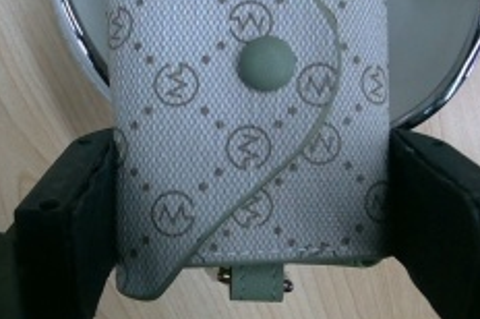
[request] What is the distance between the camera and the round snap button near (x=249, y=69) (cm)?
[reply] Roughly 8 centimetres.
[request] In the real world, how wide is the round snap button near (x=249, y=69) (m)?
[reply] Somewhere near 0.01 metres.
